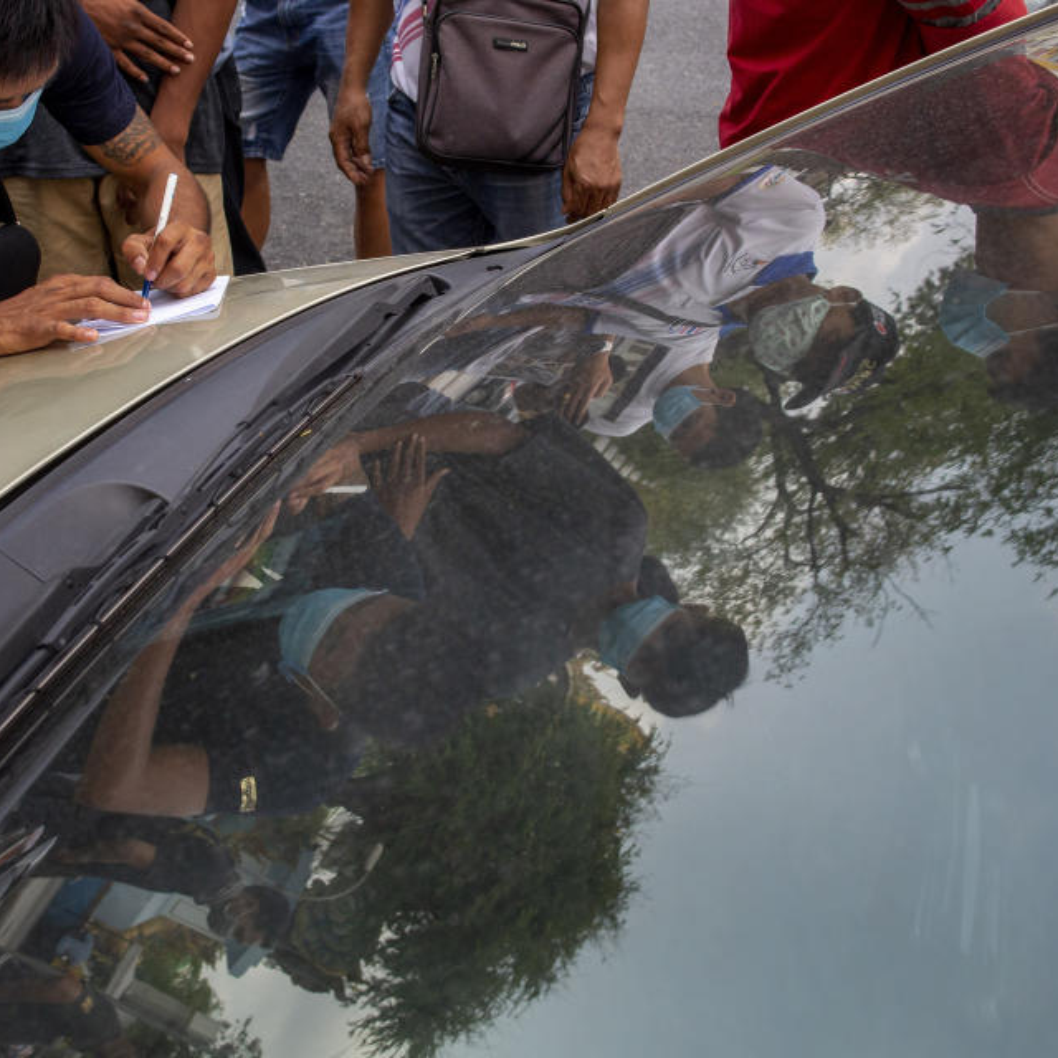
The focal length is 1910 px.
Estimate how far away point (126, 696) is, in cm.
127.5
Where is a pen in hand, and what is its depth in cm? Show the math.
Position in the image: (162, 220)
Edges: (142, 296), (174, 172)
Size in pixels = sqrt((174 - 142)**2 + (296 - 172)**2) = 128 px
True size ~ 13.4 cm
Depth = focal length * true size / size in pixels = 1910 * 13.4 / 128 = 200.0 cm
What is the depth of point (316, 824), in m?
1.204
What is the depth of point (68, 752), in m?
1.243
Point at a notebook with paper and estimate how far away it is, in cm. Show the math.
Position in the image: (164, 313)
Edges: (73, 343), (227, 291)
Size in pixels = sqrt((227 - 73)**2 + (343 - 291)**2) = 163 px
True size ~ 15.0 cm
Depth = focal length * true size / size in pixels = 1910 * 15.0 / 163 = 175.8 cm
